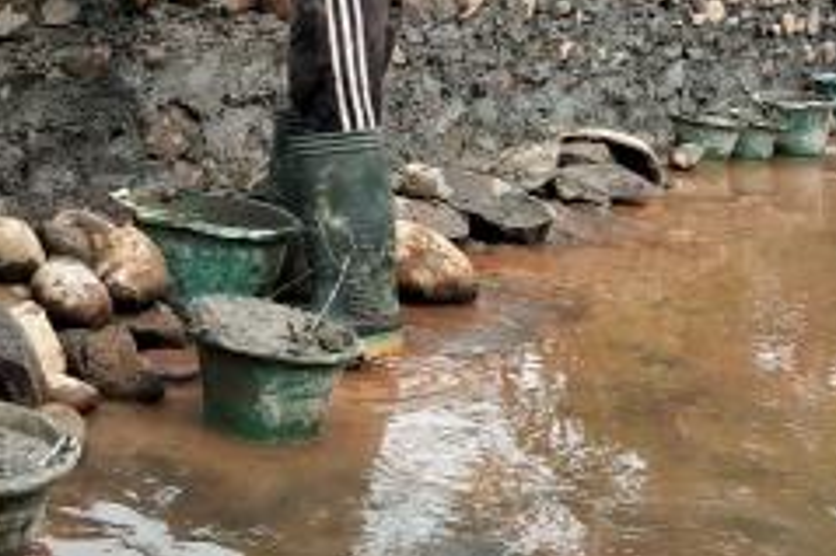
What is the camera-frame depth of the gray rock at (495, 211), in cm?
523.4
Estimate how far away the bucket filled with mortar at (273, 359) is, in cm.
318.2
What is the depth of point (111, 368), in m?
3.387
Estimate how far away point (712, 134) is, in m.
7.262
